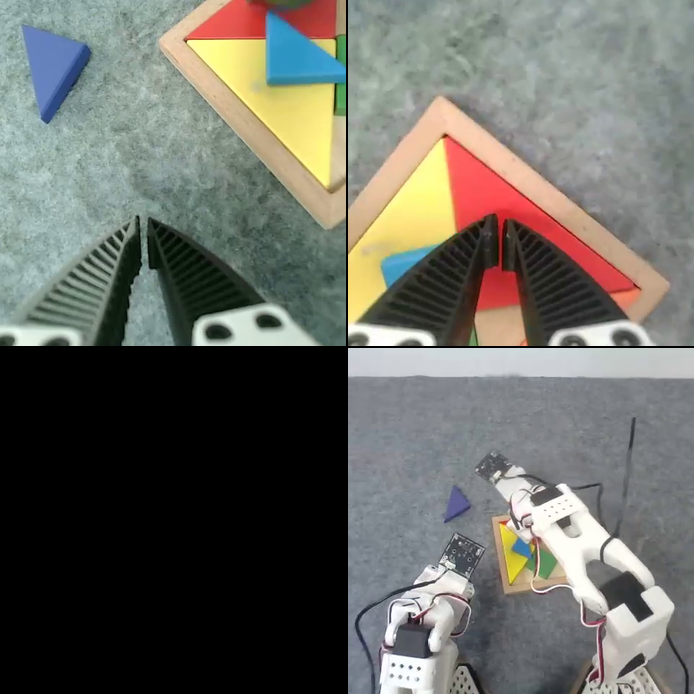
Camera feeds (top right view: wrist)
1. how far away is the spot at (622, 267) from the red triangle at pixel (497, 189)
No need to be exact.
66 mm
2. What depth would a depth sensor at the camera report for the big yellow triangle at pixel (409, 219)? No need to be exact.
134 mm
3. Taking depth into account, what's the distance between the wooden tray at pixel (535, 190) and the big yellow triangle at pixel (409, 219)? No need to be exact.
52 mm
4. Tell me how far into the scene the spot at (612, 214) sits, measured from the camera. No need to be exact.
153 mm
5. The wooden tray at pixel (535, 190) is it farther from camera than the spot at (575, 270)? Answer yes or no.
yes
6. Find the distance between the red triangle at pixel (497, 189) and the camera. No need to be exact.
137 mm
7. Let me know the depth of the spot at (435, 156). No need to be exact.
132 mm
